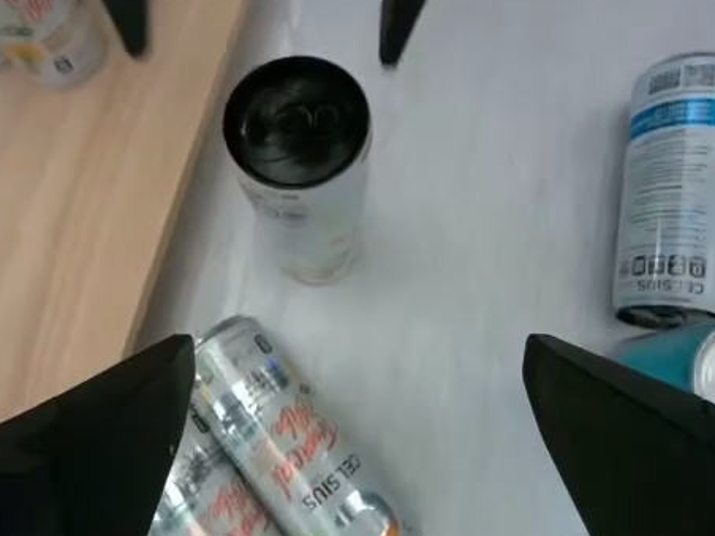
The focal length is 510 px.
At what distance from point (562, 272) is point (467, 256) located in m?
0.06

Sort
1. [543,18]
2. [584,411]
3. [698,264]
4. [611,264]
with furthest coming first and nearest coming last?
[543,18], [611,264], [698,264], [584,411]

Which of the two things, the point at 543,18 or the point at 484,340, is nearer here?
the point at 484,340

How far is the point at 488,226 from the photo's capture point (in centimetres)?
34.3

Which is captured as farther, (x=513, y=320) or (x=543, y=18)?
(x=543, y=18)

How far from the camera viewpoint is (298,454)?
0.25m

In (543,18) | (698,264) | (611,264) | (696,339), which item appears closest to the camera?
(696,339)

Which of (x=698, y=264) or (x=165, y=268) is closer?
(x=698, y=264)

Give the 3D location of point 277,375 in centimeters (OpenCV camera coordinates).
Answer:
(-4.3, 5.7, 26.6)

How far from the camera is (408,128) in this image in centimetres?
35.9

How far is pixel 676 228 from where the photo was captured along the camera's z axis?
0.943 ft

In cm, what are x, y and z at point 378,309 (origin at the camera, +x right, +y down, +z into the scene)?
(1.2, 2.6, 32.8)

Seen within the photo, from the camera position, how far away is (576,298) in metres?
0.33

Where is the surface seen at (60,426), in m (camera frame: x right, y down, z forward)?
(-0.038, 0.020, 0.062)

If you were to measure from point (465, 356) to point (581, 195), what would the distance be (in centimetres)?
13.3

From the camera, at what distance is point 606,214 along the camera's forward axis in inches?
13.67

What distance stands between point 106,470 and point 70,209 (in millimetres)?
269

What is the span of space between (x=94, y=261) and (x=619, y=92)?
36.3 centimetres

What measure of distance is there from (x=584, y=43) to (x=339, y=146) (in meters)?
0.28

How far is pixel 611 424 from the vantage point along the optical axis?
0.272ft

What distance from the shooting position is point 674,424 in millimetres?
72

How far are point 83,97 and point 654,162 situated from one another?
13.58 inches

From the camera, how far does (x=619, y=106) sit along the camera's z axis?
1.203 ft
